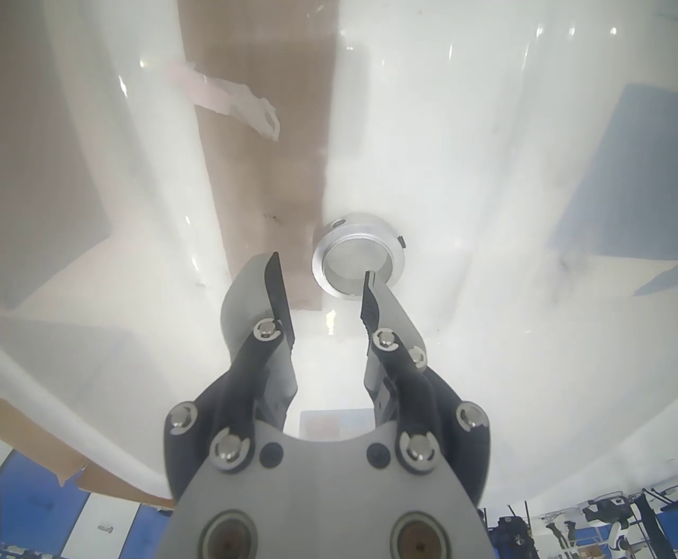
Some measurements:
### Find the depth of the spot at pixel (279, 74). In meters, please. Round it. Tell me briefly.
0.10 m.

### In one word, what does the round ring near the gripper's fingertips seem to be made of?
Metal

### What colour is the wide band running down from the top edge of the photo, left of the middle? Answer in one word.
Brown

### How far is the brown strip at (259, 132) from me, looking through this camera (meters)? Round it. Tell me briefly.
0.11 m from the camera.

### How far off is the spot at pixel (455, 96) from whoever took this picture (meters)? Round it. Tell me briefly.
Somewhere near 0.10 m.

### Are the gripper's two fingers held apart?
Yes, they're apart.

